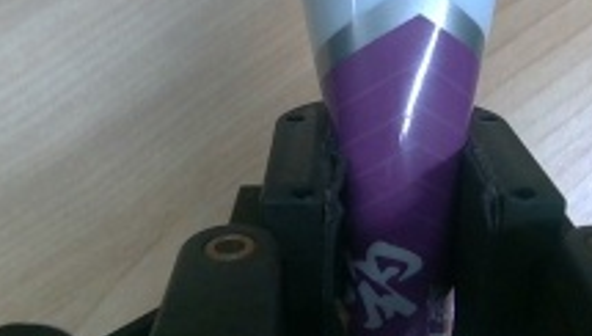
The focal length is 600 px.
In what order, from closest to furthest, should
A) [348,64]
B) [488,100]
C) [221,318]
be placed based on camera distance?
[221,318], [348,64], [488,100]

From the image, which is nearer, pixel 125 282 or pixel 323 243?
pixel 323 243

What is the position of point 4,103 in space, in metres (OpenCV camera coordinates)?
(-0.083, -0.019, 0.174)

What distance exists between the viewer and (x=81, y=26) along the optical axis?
0.568 feet

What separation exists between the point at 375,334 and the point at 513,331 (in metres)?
0.02

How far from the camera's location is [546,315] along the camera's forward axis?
3.04 inches

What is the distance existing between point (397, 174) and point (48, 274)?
0.411 feet

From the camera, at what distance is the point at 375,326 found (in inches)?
3.65

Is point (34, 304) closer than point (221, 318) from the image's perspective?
No

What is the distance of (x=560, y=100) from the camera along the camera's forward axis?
6.74 inches

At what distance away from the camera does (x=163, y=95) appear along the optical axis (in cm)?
17.3

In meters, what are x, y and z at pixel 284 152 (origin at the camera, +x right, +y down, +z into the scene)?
(-0.001, -0.002, 0.089)

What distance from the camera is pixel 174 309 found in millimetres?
64

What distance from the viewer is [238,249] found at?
0.251ft

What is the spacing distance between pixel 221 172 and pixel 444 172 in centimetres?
9.5

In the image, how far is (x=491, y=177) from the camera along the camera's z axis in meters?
0.08

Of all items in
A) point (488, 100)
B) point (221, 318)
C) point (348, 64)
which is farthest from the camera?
point (488, 100)

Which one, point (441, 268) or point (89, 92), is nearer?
point (441, 268)

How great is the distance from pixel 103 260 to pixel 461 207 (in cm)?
11.8

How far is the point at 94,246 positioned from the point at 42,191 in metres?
0.02

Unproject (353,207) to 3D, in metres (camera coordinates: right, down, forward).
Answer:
(0.009, 0.006, 0.090)

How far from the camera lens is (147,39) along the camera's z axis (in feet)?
0.57

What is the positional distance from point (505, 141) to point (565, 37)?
99 mm
